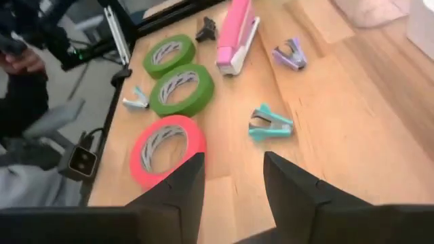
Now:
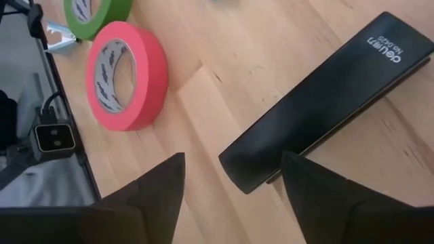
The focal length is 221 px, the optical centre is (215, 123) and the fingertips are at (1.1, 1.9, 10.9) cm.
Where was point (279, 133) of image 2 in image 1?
out of view
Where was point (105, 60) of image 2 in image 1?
[161, 133]
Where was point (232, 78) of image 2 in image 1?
[245, 196]
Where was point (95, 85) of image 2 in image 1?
[144, 144]
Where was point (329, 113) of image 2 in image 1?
out of view
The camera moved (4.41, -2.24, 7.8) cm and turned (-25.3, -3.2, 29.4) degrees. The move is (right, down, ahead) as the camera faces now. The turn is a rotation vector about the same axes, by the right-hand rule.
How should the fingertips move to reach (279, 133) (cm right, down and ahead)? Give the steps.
In image 1: out of view, so can't triangulate
Estimated depth ≈ 12.0 cm
Right of the camera = (x - centre x) · depth / focal length = (279 - 215) · 12.0 / 221 = 3.5 cm
Down from the camera = (y - centre y) · depth / focal length = (133 - 123) · 12.0 / 221 = 0.5 cm
Offset = (right, down, depth) - fingertips = (3.5, 0.5, 12.0) - (1.1, 1.9, 10.9) = (2.4, -1.4, 1.1) cm
Is that point where the fingertips would close? maybe
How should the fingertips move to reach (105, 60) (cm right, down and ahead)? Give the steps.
In image 1: (161, 133)
Lens distortion: small
With the camera's turn undone = (161, 133) rotated by (25.3, 3.2, -29.4) degrees = (158, 60)
Parallax in x = 158 - 105 = 53 px
Pixels from centre = 158 - 215 = -57 px
Depth = (focal length · move right - pixels from centre · move ahead) / parallax = (221 · 4.41 - (-57) · 7.8) / 53 = (974.61 - (-444.6)) / 53 = 1419.21 / 53 = 26.8 cm
Right of the camera = (x - centre x) · depth / focal length = (105 - 215) · 26.8 / 221 = -13.3 cm
Down from the camera = (y - centre y) · depth / focal length = (60 - 123) · 26.8 / 221 = -7.6 cm
Offset = (right, down, depth) - fingertips = (-13.3, -7.6, 26.8) - (1.1, 1.9, 10.9) = (-14.4, -9.5, 15.9) cm
Is that point where the fingertips would close? no
